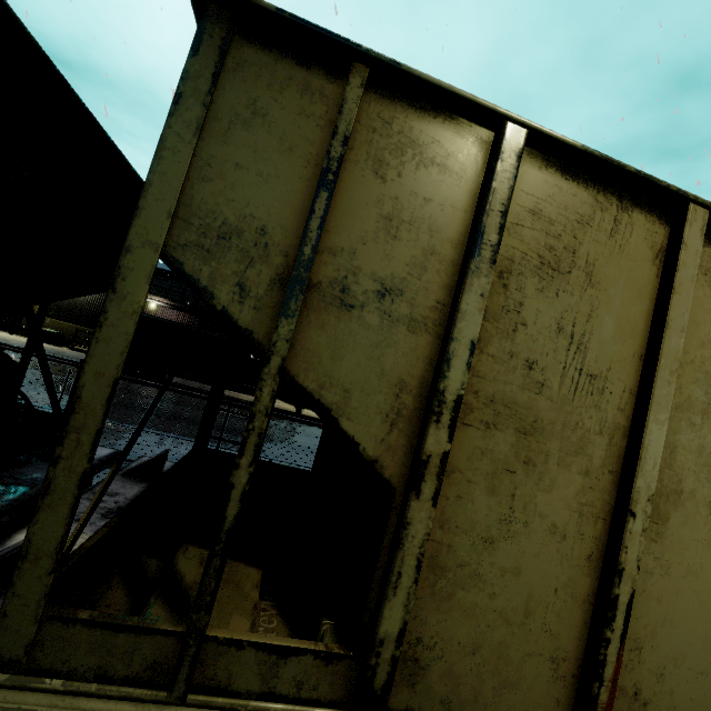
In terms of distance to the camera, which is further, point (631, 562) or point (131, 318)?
point (631, 562)

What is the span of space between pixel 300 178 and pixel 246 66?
0.54 meters

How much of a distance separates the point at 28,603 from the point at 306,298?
5.23ft

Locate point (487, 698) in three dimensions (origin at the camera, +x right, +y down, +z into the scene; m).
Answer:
(0.63, 1.64, 1.70)

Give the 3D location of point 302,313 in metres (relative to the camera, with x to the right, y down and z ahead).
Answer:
(-0.24, -0.19, 1.60)

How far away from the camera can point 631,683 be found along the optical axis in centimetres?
185

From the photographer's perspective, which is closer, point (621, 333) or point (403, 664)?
point (403, 664)

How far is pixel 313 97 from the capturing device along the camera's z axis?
1.64 meters

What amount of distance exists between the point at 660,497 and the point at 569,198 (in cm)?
168

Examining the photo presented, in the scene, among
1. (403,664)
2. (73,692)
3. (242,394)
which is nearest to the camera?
(73,692)

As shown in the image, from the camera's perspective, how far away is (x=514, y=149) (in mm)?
1737

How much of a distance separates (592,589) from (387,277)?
6.26 feet

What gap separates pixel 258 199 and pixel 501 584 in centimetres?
215

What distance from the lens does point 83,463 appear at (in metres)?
1.40

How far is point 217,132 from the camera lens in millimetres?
1551

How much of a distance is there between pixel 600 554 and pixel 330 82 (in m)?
2.70

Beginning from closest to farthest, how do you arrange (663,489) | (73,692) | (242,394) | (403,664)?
1. (73,692)
2. (403,664)
3. (663,489)
4. (242,394)

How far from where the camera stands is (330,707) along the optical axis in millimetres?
1562

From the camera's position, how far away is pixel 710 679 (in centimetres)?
195

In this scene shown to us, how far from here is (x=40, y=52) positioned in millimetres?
2166

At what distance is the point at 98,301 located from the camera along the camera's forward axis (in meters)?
28.2

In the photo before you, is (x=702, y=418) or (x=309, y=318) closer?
(x=309, y=318)

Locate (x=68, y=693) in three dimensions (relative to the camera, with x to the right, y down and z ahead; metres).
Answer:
(-1.10, 1.29, 1.36)
